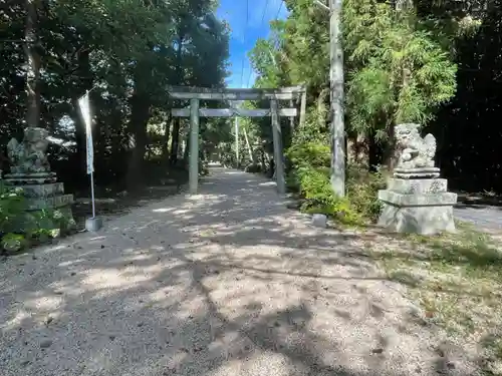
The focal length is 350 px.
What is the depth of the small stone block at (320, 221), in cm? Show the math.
Edge pixels: (311, 220), (327, 220)
Real size ≈ 26.4 cm
Apparent size = 327 − 311 = 16 px
Depth = focal length × real size / apparent size = 350 × 26.4 / 16 = 577.5 cm
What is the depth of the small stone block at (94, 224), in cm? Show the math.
Edge pixels: (85, 224), (102, 224)
Real size ≈ 28.0 cm
Apparent size = 102 − 85 = 17 px
Depth = focal length × real size / apparent size = 350 × 28.0 / 17 = 576.5 cm
